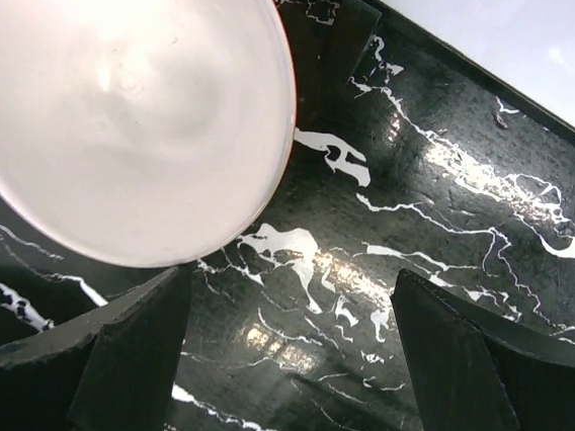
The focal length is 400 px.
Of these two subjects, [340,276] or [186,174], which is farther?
[340,276]

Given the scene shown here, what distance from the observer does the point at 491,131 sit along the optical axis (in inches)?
6.44

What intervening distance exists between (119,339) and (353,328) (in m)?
0.14

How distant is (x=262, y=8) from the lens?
0.11m

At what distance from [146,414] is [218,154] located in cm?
8.5

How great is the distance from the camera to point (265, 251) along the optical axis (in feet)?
0.66

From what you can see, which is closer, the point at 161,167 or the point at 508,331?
the point at 508,331

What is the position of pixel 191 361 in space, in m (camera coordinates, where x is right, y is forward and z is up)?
(-0.057, 0.234, -0.087)

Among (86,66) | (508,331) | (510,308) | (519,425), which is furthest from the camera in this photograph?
(510,308)

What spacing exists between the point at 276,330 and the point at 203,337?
0.04m

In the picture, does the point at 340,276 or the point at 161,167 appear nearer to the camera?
the point at 161,167

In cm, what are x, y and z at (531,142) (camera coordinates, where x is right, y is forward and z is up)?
(10.2, 16.3, 3.0)

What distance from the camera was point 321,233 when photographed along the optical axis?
7.55 inches

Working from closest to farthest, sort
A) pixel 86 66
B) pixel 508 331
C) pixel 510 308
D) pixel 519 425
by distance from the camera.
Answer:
pixel 519 425 → pixel 508 331 → pixel 86 66 → pixel 510 308

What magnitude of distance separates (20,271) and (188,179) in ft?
0.50

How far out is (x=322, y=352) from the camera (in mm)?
217

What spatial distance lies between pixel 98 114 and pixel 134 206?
0.116 feet

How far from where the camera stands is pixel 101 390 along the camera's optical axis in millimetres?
82

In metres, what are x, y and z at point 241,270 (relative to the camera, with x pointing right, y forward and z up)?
(-0.024, 0.206, -0.029)

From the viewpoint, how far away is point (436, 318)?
0.336 feet

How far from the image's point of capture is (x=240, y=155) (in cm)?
13.5

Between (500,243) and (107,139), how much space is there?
173 mm

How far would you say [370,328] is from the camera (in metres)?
0.21
